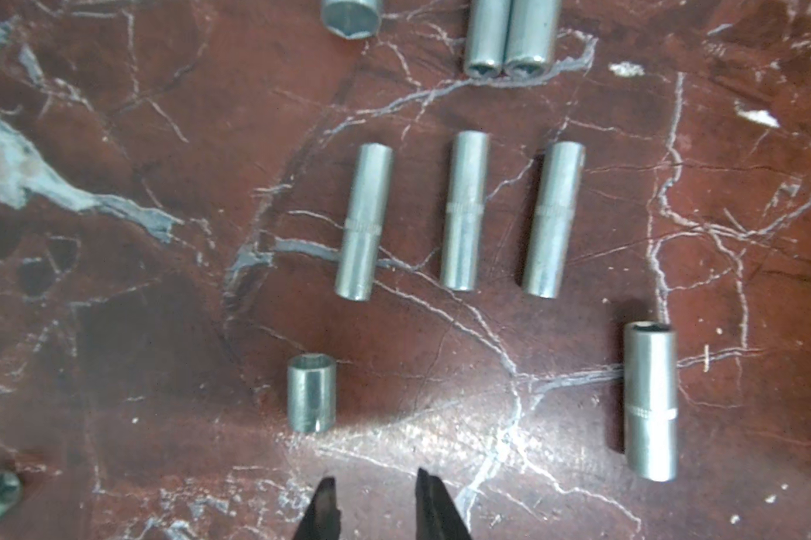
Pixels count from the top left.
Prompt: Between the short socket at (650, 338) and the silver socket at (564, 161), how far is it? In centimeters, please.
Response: About 6.4 centimeters apart.

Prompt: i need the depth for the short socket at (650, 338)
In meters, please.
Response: 0.132 meters.

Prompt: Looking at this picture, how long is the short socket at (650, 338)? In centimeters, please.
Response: I'd put the short socket at (650, 338) at 5.3 centimeters.

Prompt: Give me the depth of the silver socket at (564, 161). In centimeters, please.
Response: 12.2 centimeters.

